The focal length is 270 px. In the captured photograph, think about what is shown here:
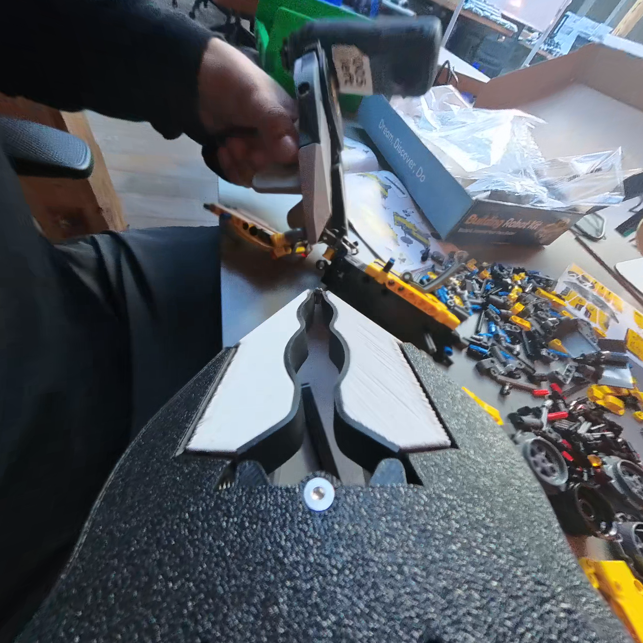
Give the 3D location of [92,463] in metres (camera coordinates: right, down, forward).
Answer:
(-0.149, 0.093, 0.176)

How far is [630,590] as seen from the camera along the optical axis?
16.1 centimetres

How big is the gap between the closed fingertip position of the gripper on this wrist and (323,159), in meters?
0.098

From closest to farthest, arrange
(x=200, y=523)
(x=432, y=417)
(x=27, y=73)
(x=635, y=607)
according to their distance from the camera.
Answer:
(x=200, y=523), (x=432, y=417), (x=635, y=607), (x=27, y=73)

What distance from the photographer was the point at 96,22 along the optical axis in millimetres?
199

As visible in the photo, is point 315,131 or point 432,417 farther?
point 315,131

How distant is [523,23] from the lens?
2.307 m

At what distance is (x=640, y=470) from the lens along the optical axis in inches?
8.19

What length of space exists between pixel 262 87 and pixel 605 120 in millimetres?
617

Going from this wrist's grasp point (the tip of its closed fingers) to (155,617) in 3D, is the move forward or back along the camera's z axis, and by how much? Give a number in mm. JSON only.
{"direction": "back", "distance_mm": 115}

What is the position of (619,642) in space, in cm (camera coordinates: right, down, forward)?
(4.3, 4.7, 3.9)

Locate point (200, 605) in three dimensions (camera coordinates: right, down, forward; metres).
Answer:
(-0.017, 0.041, 0.039)

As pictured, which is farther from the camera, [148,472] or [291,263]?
[291,263]

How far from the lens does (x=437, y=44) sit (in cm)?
19.3

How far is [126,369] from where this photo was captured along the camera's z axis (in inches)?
9.17

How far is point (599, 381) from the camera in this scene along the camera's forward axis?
271 mm

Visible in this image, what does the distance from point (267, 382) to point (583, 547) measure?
252 millimetres

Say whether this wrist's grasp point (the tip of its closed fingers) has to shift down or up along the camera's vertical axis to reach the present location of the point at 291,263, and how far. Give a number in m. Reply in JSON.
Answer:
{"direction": "up", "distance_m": 0.041}

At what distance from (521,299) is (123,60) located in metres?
0.430

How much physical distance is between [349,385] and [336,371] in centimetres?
12.5

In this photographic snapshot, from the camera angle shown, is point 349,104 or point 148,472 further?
point 349,104

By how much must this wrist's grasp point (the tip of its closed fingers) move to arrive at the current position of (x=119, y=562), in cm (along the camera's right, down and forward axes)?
(-3.2, 5.2, -11.0)

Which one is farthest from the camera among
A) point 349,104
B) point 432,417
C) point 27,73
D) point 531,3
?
point 531,3

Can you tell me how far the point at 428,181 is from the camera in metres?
0.345

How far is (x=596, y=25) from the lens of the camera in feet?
12.621

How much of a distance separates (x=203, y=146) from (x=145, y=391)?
8.79 inches

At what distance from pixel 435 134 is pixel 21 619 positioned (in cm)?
54.9
